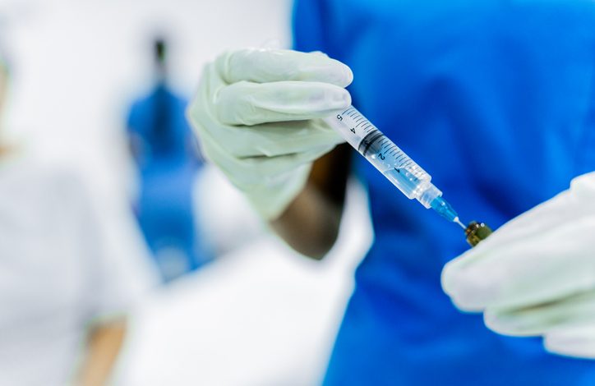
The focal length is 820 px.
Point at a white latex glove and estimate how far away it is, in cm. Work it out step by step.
Position in the image: (268, 120)
Edges: (240, 189), (297, 52)
Span in the image = √((297 - 240)² + (189 - 52)²) = 148 px
Actual span ≈ 6.7 cm
Depth = focal length × actual span / span in the image = 820 × 6.7 / 148 = 37.1 cm
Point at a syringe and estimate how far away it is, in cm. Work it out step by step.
Position in the image: (390, 162)
Edges: (336, 114), (464, 227)
Span in the image = √((464 - 336)² + (227 - 114)²) = 171 px
Actual span ≈ 7.5 cm
Depth = focal length × actual span / span in the image = 820 × 7.5 / 171 = 36.0 cm
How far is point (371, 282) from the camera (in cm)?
42.4
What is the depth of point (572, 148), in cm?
36.2
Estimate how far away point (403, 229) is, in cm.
41.2
